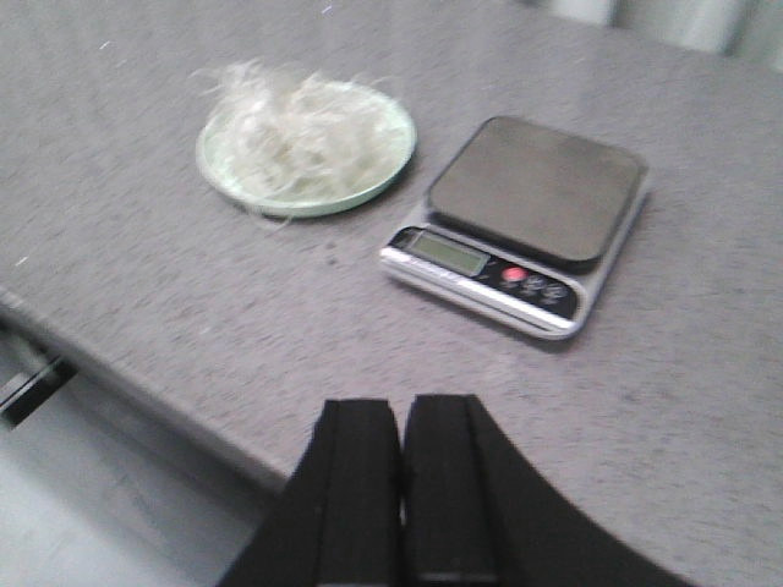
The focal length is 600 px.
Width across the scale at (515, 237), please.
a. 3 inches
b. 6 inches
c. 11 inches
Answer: b
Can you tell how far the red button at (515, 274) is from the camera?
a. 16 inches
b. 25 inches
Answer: a
